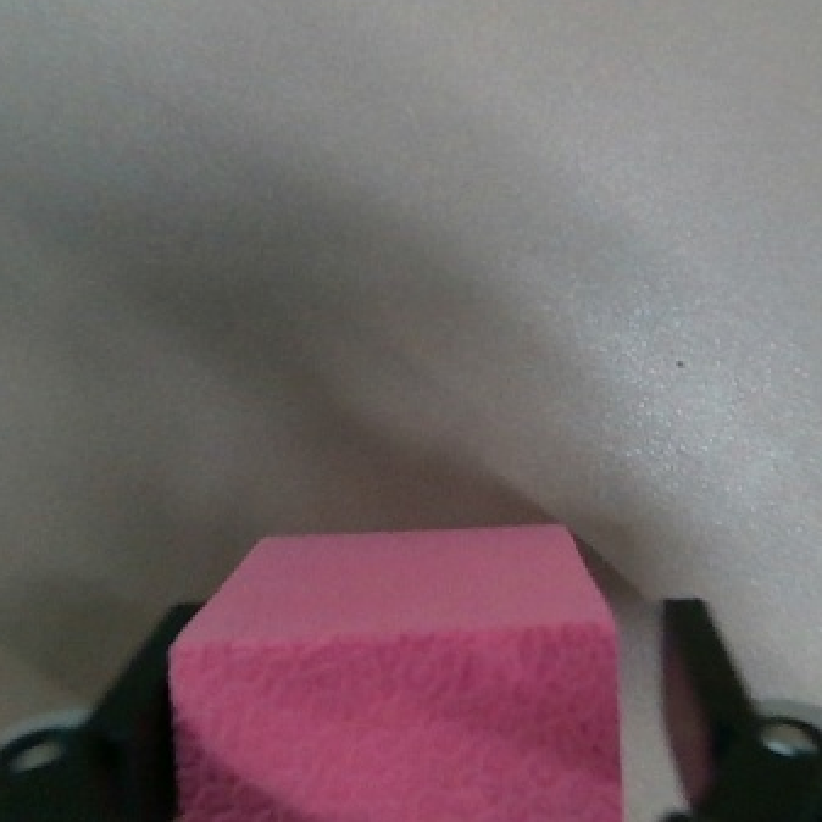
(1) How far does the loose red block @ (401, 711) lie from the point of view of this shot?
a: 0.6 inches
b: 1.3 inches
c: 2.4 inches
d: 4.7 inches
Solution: d
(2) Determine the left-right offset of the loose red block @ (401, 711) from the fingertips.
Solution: Left 0.1 inches.
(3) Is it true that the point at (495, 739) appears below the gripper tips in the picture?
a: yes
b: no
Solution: a
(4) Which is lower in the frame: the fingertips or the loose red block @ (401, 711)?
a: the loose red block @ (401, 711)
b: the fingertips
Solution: a
